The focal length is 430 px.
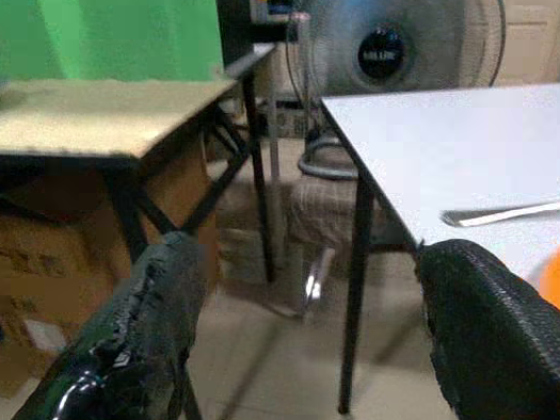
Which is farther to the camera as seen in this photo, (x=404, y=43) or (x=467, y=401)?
(x=404, y=43)

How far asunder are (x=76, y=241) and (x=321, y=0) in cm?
67.0

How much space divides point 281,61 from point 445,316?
3.312 feet

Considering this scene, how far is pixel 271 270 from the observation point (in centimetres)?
125.8

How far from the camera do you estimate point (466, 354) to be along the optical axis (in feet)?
0.25

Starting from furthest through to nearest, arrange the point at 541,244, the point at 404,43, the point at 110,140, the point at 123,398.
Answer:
the point at 404,43, the point at 110,140, the point at 541,244, the point at 123,398

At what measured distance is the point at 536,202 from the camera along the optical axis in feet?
1.14

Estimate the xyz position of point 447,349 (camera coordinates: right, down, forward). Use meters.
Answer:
(0.033, 0.028, 0.085)

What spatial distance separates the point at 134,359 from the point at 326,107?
1.878 feet

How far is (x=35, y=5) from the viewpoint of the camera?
29.85 inches

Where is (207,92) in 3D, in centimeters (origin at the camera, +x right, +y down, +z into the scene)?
(-11.2, -18.2, 67.5)

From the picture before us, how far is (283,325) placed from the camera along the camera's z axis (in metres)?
1.11

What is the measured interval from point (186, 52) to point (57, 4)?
0.788 feet

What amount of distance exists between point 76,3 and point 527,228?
0.76 metres

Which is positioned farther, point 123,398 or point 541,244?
point 541,244

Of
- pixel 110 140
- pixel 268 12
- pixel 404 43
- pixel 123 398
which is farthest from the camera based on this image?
pixel 268 12

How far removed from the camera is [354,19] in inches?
34.44

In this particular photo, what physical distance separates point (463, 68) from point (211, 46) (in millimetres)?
497

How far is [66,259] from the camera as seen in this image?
2.594 feet

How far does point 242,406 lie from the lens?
917 mm

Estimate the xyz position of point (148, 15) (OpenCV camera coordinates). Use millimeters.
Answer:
(-214, -318, 714)

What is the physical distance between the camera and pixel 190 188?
3.354 ft

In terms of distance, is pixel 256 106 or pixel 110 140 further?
pixel 256 106
